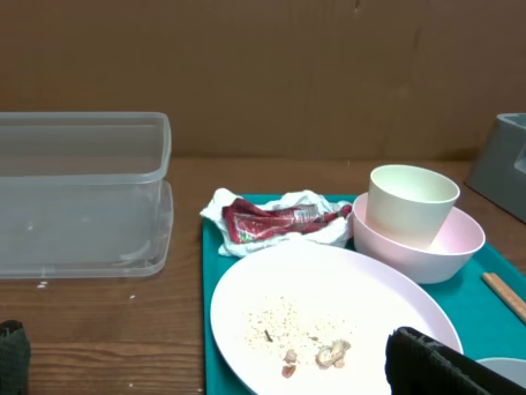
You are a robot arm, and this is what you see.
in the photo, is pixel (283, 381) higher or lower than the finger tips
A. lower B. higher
A
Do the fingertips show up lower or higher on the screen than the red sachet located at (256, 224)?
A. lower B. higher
A
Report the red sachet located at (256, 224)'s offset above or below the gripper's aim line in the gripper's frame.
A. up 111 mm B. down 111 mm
B
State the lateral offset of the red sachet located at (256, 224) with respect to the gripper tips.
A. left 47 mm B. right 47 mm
B
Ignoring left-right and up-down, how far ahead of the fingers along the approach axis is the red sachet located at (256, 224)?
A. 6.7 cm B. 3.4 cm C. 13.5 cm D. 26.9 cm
D
